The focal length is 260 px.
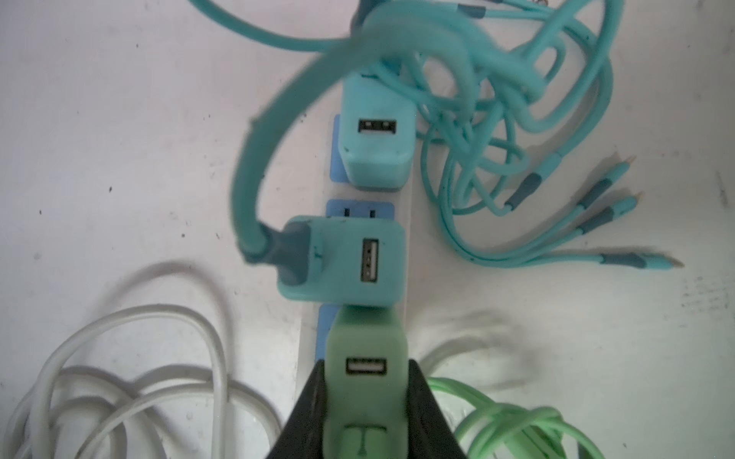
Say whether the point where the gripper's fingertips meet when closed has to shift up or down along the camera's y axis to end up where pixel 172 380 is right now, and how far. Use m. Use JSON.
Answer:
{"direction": "down", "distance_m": 0.029}

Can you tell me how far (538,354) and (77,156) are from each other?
28.2 cm

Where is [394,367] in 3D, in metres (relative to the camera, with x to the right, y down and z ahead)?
(0.008, 0.037, 0.071)

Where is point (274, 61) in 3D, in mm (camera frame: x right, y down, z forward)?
(-55, -91, 153)

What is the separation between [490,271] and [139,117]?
8.66 inches

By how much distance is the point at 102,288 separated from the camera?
0.477ft

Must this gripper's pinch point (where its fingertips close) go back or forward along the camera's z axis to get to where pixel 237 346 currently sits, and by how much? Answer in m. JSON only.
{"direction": "forward", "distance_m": 0.046}

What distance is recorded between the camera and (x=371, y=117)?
0.089 meters

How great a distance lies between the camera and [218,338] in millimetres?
141

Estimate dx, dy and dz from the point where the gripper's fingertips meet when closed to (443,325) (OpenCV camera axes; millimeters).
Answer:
(42, 0, 45)

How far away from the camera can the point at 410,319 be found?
14.0 cm

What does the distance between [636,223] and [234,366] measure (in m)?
0.231

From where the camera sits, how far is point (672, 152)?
0.144 metres

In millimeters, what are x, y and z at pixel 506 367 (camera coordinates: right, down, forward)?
(74, 71, 137)

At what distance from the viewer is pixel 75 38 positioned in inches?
6.22

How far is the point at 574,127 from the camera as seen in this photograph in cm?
14.6

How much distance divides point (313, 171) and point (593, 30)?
0.180 m

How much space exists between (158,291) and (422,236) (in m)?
0.151

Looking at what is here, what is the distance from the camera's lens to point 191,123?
0.498ft

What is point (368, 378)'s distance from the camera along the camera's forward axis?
7.1cm

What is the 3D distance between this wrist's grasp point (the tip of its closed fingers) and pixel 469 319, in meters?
0.072

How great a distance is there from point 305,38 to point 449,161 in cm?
10.9
